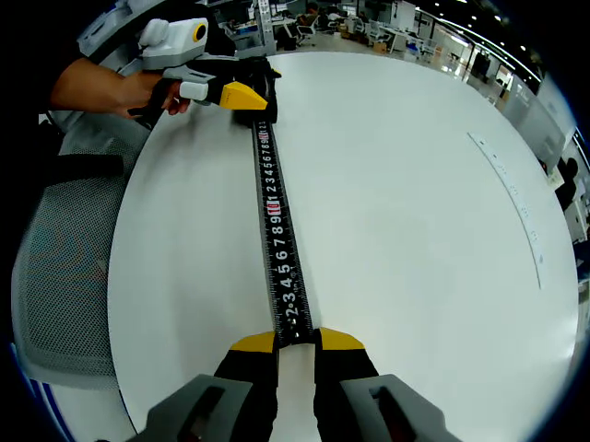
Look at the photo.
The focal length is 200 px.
Operator: How far is the tape measure at (293, 327) from me, looking through this camera?
Robot: 10.7 centimetres
Operator: Looking at the tape measure at (293, 327), how wide is it?
Robot: 2.1 centimetres
